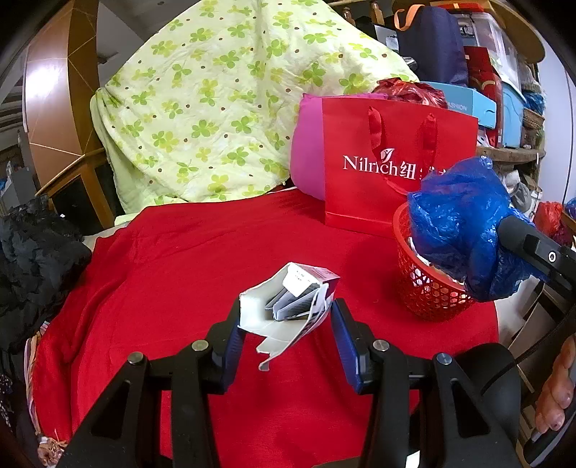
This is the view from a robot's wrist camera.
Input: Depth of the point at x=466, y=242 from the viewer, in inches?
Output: 3.7in or so.
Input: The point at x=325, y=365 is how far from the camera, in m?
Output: Depth: 0.297m.
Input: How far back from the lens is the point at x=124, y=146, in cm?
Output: Roughly 74.3cm from the viewpoint.
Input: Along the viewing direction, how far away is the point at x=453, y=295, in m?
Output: It's 0.243m away.
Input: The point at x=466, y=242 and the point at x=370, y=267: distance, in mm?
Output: Roughly 368mm.
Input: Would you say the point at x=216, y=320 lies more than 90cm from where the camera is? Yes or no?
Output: no
